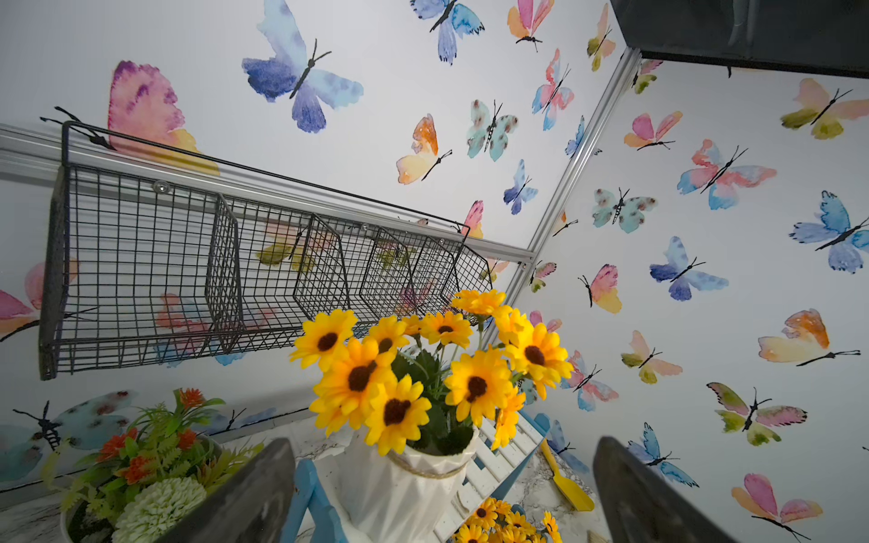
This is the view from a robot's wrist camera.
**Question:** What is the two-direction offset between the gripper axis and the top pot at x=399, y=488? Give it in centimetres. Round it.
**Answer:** left: 3 and down: 12

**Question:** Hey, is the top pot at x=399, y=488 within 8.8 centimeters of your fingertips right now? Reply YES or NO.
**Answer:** NO

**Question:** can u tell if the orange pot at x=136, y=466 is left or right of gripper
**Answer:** left

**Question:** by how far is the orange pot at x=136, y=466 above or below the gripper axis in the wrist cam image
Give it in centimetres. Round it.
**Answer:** down: 20

